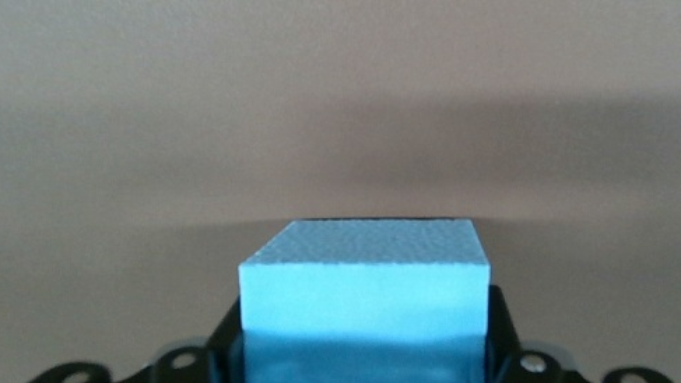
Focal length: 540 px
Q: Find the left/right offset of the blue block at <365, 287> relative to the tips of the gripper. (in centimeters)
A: left: 0.1
